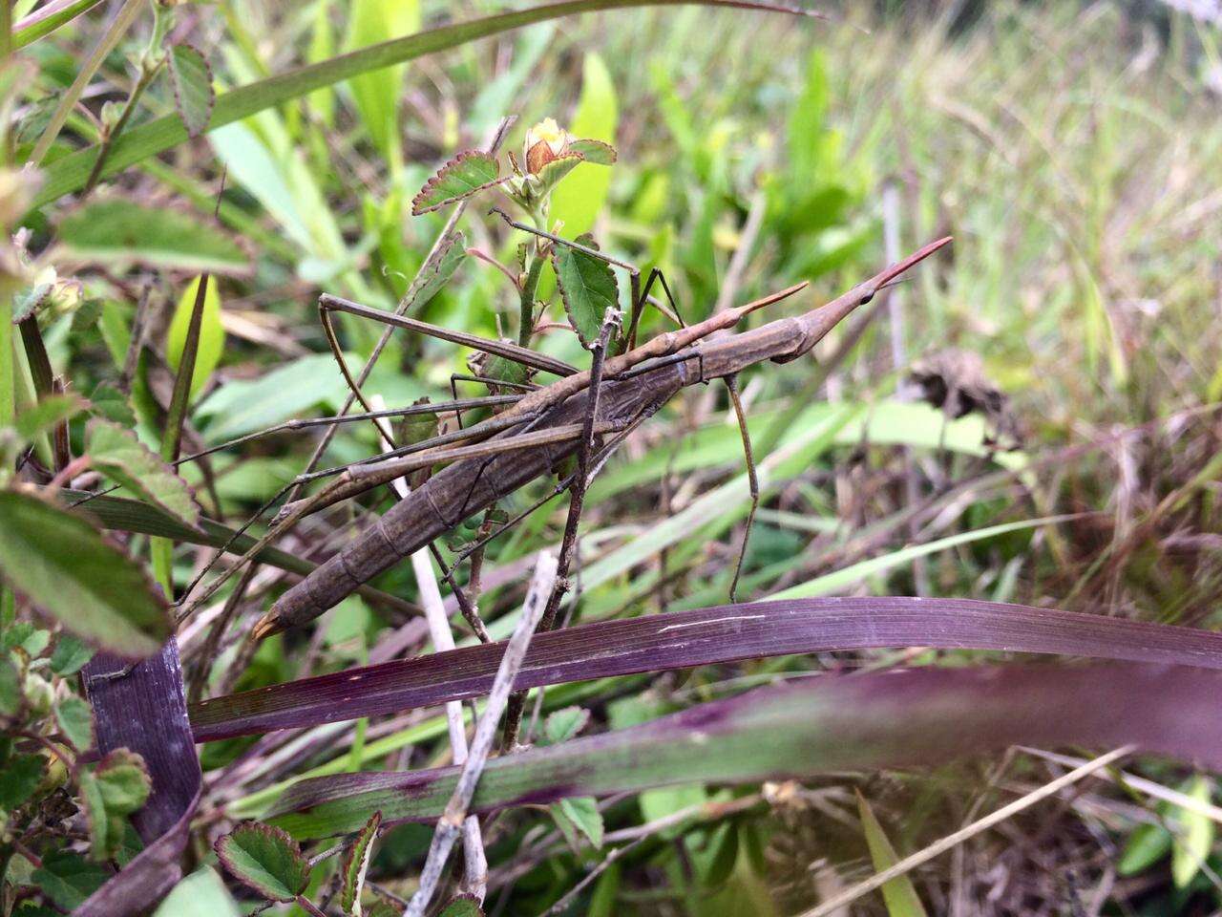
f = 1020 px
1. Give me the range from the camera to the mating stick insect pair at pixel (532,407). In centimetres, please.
That's 12.8 centimetres.
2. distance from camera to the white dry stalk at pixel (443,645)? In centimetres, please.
About 12.8 centimetres from the camera.
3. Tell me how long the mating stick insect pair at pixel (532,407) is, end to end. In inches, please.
Around 4.0 inches long.
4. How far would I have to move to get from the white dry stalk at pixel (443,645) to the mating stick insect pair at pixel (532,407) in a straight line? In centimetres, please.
It's about 3.2 centimetres.
